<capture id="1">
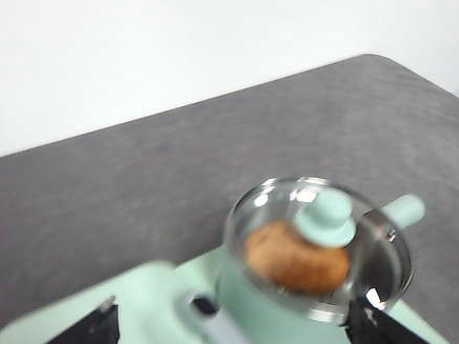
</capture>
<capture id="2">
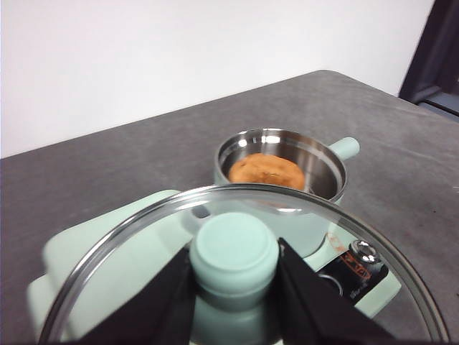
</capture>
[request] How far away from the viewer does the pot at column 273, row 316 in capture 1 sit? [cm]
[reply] 37.0 centimeters
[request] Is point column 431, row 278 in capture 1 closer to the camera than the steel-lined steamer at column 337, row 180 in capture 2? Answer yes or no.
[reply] no
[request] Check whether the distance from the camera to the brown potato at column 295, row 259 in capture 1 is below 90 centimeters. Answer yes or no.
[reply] yes
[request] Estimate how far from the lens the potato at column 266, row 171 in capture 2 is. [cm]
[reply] 39.0 centimeters
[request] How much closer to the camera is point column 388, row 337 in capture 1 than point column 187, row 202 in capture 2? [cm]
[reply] 10.2 centimeters
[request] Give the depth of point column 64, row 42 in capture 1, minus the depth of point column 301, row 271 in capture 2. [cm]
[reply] 51.7 centimeters
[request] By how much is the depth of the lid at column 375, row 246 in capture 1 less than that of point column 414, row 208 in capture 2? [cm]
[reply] 11.0 centimeters
